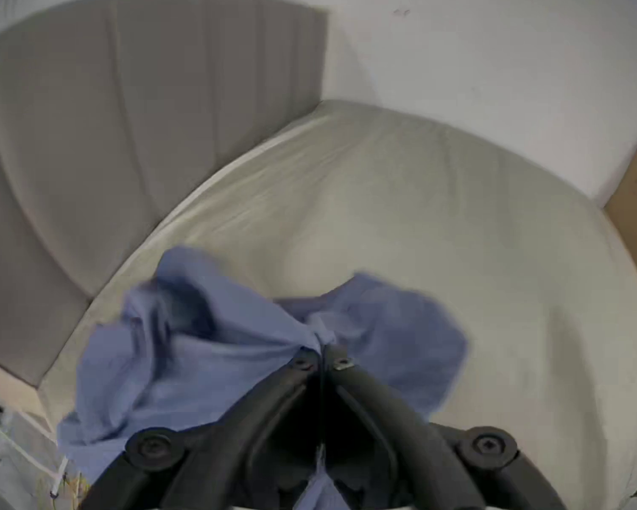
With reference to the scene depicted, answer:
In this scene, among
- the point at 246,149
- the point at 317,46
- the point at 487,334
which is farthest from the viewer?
the point at 317,46

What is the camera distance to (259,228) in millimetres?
325

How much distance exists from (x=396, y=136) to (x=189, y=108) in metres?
0.518

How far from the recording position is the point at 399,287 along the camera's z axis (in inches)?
10.76

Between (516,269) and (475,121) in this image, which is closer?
(516,269)

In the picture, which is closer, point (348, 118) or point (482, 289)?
point (482, 289)

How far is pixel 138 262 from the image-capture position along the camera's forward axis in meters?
0.274

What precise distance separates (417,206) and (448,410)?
1.002ft

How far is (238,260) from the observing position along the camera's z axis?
287 millimetres

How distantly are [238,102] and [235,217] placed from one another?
0.818 feet

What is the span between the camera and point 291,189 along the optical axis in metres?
0.389

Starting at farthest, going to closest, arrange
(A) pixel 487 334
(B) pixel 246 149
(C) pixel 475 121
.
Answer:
(C) pixel 475 121
(B) pixel 246 149
(A) pixel 487 334

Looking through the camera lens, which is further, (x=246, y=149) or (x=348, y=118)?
(x=348, y=118)

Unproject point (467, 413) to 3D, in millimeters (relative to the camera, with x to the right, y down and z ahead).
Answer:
(147, 158, 176)

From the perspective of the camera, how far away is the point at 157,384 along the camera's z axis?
0.549ft

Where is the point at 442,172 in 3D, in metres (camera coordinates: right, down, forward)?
(0.276, -0.181, 0.470)

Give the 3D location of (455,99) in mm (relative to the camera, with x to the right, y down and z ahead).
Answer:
(515, -585, 688)

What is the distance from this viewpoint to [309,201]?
36.9cm

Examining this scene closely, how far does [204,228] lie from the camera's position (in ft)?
1.050

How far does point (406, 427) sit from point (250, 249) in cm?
27.6

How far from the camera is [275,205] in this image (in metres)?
0.358

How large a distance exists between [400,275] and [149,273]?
322 mm

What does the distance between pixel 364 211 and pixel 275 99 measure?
393mm
